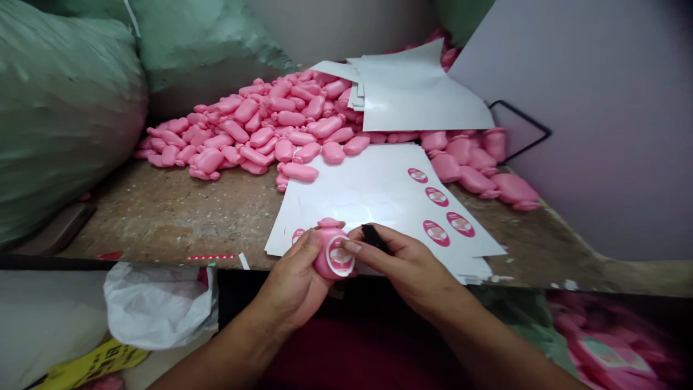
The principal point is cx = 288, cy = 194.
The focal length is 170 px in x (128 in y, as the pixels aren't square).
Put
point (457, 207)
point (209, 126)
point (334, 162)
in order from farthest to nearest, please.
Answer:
point (209, 126) → point (334, 162) → point (457, 207)

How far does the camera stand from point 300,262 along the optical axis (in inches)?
6.71

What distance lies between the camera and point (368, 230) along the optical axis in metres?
0.16

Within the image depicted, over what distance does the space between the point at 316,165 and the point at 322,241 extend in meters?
0.24

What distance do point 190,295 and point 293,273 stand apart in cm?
45.3

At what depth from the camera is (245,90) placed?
1.527 ft

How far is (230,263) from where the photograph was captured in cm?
28.0

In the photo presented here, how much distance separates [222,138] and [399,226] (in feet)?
1.48

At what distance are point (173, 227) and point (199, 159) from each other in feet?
0.66

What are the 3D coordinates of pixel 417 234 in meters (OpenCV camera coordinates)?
(0.187, 0.077, 0.245)

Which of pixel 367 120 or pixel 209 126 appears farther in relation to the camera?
pixel 209 126

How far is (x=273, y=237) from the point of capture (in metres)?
0.28

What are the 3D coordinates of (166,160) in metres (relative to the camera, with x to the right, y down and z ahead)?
(-0.323, -0.122, 0.447)

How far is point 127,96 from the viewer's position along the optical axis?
39.9 centimetres

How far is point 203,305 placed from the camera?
0.36 m

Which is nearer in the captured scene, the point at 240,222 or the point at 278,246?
the point at 278,246

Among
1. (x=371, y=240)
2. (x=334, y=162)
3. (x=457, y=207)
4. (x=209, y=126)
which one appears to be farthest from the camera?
(x=209, y=126)

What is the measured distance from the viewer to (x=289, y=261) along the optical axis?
17.5 centimetres

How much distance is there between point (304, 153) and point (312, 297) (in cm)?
32.1

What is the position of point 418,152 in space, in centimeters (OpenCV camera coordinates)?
(27.2, -11.6, 35.3)

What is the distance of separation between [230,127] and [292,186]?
0.837 feet

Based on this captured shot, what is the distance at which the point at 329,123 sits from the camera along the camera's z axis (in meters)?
0.39

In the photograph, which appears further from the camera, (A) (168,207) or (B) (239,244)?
(A) (168,207)
